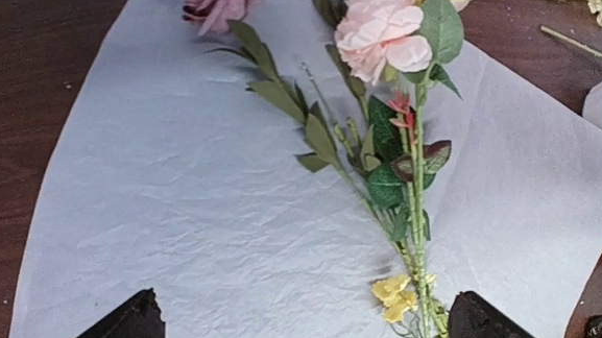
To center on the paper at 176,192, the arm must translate left.
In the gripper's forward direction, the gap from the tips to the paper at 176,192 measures 0.11 m.
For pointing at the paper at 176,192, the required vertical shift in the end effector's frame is down.
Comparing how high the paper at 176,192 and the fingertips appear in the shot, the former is higher.
